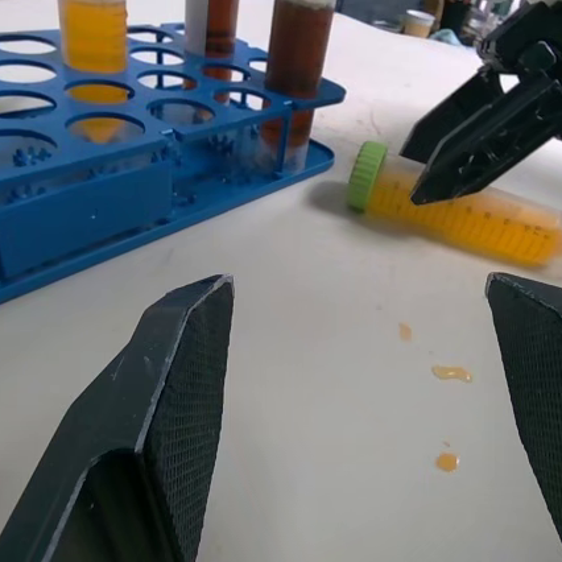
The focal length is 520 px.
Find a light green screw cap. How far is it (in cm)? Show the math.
Position in the image: (372, 152)
Opposite edges: (352, 208), (377, 143)
Size in the image = √((377 − 352)² + (208 − 143)²) = 70 px
Physical size ≈ 3.4 cm
Distance from the camera = focal length × physical size ÷ size in the image = 520 × 3.4 ÷ 70 = 25.3 cm
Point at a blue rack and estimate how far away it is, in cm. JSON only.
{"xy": [9, 202], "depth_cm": 16.2}
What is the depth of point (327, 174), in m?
0.296
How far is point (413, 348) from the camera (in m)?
0.189
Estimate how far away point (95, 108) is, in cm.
20.5
